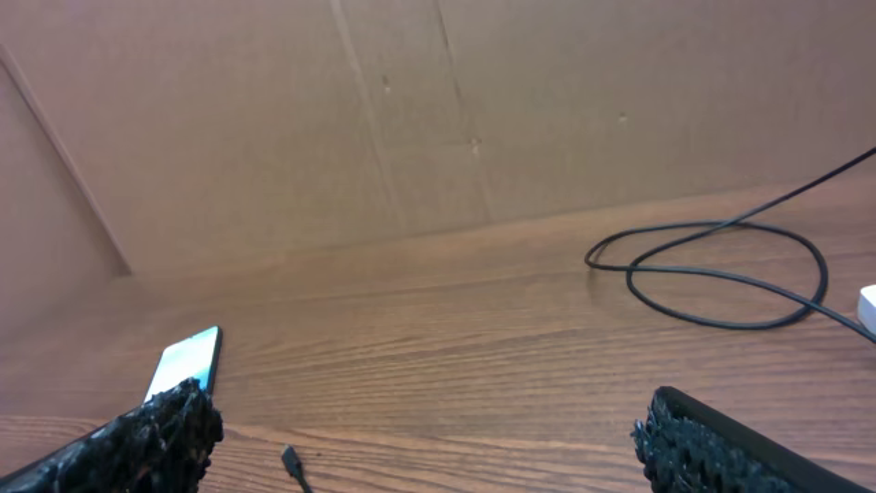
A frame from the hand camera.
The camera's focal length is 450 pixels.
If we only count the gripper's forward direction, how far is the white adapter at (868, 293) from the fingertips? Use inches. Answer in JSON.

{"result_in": 7.5}

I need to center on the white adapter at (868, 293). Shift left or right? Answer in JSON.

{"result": "right"}

